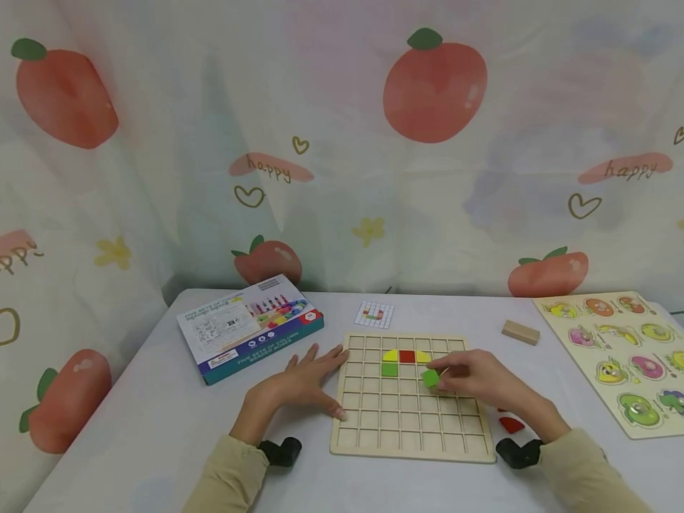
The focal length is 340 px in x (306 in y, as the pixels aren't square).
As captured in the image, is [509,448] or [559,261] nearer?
[509,448]

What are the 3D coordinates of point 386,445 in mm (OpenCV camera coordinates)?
(61, 293, 475)

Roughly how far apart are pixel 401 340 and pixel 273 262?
0.319m

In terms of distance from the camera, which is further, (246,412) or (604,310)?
(604,310)

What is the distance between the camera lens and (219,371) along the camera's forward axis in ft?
1.869

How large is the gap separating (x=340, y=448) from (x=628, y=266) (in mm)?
649

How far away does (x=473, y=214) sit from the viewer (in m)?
0.620

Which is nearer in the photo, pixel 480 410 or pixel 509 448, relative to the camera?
pixel 509 448

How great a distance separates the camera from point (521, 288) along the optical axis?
71.0 centimetres

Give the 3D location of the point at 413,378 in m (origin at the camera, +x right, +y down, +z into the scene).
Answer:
(0.116, 0.221, 0.554)

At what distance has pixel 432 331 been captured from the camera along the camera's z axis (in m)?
0.629

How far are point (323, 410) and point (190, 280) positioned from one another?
0.439 m

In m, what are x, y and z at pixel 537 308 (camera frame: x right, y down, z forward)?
(0.387, 0.115, 0.661)

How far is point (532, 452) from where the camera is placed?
1.312 feet

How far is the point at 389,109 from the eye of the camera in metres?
0.501

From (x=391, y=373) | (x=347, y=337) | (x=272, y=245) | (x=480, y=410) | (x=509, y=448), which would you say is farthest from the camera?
(x=272, y=245)

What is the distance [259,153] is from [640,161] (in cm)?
61.2

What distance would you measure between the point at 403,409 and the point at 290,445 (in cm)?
17.2

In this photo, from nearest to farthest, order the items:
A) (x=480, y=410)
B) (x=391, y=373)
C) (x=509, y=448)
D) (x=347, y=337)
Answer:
(x=509, y=448) → (x=480, y=410) → (x=391, y=373) → (x=347, y=337)

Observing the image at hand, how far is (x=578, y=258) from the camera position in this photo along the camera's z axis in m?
0.654

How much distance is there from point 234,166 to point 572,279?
0.708 m

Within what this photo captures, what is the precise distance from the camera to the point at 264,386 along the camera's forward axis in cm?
44.9

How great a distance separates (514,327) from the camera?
0.624 m
